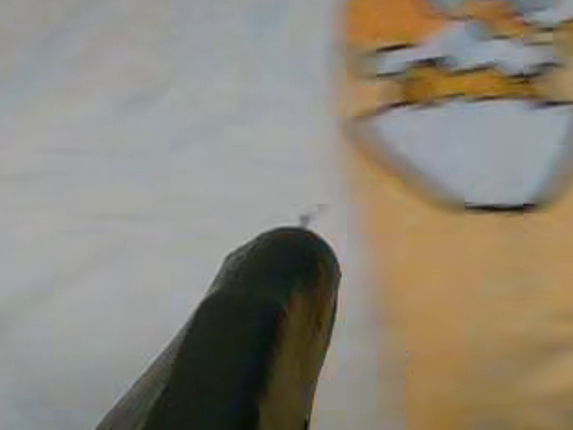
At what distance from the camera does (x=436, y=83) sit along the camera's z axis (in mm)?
505

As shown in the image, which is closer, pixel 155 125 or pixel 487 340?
pixel 487 340

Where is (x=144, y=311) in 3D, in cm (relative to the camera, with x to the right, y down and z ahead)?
(-6.9, 4.8, 38.7)

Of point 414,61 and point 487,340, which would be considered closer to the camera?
point 487,340

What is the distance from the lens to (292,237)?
0.10 metres

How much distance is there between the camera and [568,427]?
1.064 feet

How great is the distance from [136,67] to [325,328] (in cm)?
55.4

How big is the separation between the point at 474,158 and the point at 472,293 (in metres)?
0.10

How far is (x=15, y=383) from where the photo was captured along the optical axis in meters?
0.38

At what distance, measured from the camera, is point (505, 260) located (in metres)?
0.36

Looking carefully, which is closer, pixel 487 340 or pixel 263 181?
pixel 487 340

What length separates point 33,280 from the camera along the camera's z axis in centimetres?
41.3

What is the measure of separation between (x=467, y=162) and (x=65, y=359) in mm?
234

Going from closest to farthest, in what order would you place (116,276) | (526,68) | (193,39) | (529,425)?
(529,425), (116,276), (526,68), (193,39)

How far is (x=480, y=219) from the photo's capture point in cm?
38.6

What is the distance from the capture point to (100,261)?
0.42 metres

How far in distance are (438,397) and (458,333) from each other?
1.24 inches

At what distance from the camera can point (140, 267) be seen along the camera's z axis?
410mm

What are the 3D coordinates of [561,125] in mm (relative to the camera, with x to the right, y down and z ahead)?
(165, -54, 434)

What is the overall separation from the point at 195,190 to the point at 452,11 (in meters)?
0.29

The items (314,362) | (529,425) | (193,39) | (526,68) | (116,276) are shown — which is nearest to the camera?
(314,362)

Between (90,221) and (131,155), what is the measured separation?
7.3 centimetres

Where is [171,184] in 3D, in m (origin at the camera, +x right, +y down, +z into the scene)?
(-0.067, -0.018, 0.469)
